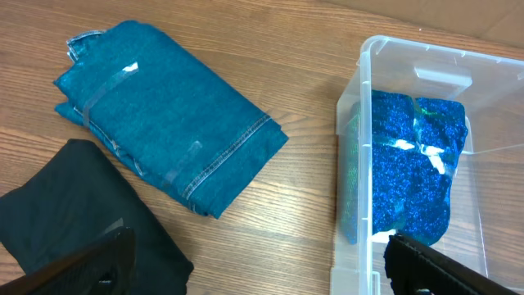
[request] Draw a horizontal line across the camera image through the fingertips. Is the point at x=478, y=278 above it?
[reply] no
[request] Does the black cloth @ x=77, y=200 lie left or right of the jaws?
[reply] left
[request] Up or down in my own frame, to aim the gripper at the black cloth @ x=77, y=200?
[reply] down
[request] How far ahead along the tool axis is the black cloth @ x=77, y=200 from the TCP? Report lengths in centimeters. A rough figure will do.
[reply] 19
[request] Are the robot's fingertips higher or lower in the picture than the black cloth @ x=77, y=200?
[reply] lower
